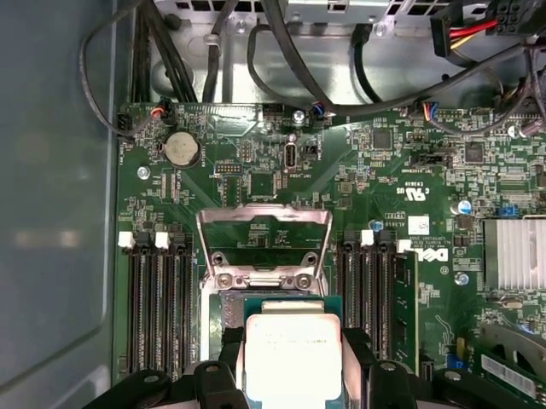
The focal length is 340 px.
### I'd like to know the distance between pixel (390, 203) and pixel (345, 34).
Options: 2.6cm | 11.7cm | 5.6cm
11.7cm

### What's the camera depth reading for pixel (322, 206)?
Options: 3.9cm | 11.9cm | 6.8cm | 20.6cm
20.6cm

### Is pixel (347, 256) farther from the camera than pixel (344, 363), or is it the other way around?
Options: pixel (347, 256) | pixel (344, 363)
pixel (347, 256)

